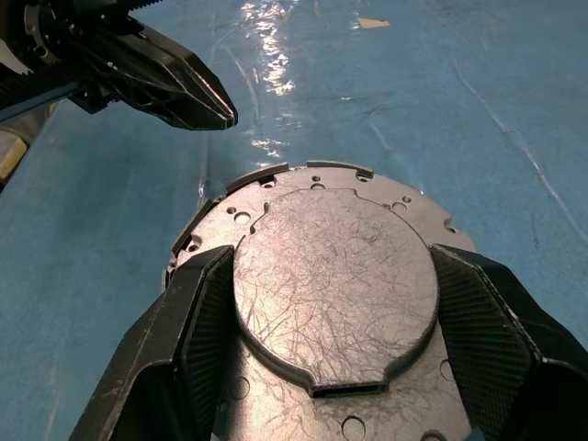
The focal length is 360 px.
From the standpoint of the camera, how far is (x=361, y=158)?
0.208 meters

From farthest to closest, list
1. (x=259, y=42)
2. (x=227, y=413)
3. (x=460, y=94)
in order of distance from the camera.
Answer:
(x=259, y=42)
(x=460, y=94)
(x=227, y=413)

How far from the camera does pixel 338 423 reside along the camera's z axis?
2.94 inches

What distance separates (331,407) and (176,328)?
37mm

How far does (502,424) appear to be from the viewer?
0.066 m

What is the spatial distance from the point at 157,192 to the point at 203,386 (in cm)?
15.7

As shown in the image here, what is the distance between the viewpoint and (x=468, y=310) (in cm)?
7.9

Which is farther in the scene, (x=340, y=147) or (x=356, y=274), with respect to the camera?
(x=340, y=147)

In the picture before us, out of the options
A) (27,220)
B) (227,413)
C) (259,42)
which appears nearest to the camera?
(227,413)

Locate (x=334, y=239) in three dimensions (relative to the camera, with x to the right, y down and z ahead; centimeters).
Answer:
(1.2, 0.4, 10.0)

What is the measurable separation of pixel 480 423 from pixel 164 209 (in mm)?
171

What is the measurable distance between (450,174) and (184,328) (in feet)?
0.557

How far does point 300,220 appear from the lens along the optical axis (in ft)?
0.344

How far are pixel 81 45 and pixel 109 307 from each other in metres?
0.110

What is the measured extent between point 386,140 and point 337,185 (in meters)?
0.111

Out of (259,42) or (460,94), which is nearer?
(460,94)

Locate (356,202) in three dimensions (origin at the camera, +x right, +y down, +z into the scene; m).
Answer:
(0.020, -0.007, 0.108)

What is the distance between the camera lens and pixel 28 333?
0.502 feet

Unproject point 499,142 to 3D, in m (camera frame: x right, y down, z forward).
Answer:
(0.119, -0.047, 0.205)

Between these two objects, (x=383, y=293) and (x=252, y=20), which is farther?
(x=252, y=20)

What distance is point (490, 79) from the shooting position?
9.95 inches

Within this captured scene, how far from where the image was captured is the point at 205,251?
0.105 m

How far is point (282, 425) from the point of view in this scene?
7.5 centimetres
